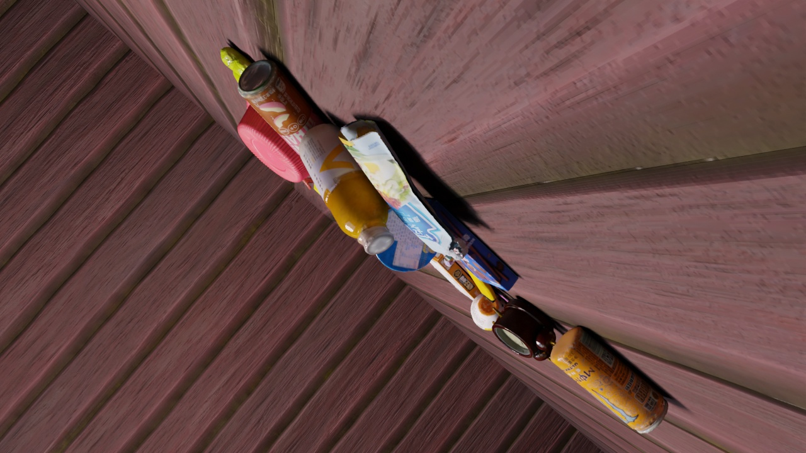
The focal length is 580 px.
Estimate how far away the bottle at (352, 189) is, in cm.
71.8
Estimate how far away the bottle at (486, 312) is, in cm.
100.6
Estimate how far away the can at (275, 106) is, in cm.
75.3
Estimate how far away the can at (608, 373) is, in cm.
73.5
